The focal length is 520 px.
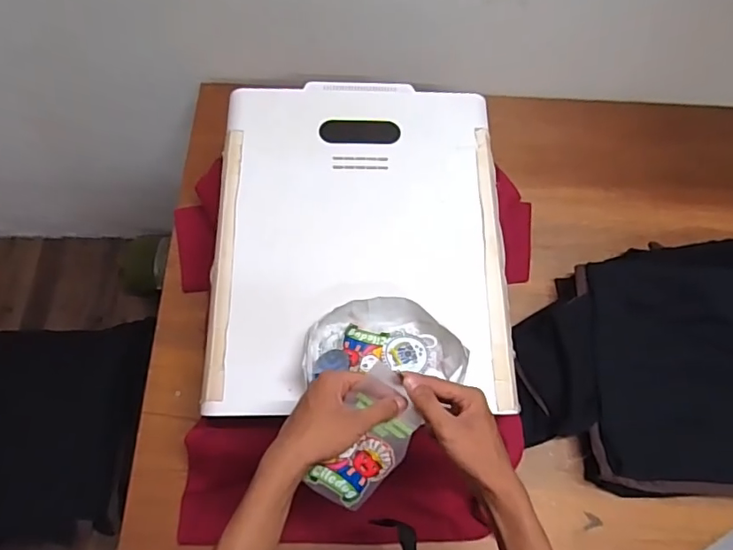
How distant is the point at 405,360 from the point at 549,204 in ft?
1.62

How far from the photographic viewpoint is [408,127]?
0.81m

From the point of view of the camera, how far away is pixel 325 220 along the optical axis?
0.75m

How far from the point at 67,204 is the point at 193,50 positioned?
747mm

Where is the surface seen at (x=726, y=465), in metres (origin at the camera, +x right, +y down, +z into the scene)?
(0.564, 0.299, 0.809)

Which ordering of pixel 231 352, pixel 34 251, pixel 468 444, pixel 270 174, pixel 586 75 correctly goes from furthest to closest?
pixel 34 251 → pixel 586 75 → pixel 270 174 → pixel 231 352 → pixel 468 444

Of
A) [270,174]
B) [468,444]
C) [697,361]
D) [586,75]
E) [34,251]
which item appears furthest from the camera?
[34,251]

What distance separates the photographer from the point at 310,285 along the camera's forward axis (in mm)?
710

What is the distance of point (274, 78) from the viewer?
7.182ft

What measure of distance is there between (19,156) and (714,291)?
78.89 inches

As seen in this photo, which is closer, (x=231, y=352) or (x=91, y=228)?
(x=231, y=352)

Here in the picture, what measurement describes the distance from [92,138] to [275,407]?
1665 millimetres

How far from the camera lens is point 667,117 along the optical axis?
3.582 feet

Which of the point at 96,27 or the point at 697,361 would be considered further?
the point at 96,27

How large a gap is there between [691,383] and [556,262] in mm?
289

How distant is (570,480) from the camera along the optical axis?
2.575 feet

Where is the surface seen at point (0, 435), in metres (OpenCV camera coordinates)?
(-0.724, 0.317, 1.015)

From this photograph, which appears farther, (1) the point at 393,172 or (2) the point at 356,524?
(1) the point at 393,172

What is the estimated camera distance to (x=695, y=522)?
76.9cm

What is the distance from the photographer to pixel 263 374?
65.8cm

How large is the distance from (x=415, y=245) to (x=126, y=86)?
164.5cm

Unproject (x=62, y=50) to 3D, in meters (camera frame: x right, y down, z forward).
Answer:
(-1.029, -0.756, 1.785)

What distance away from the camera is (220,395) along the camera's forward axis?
2.136 ft
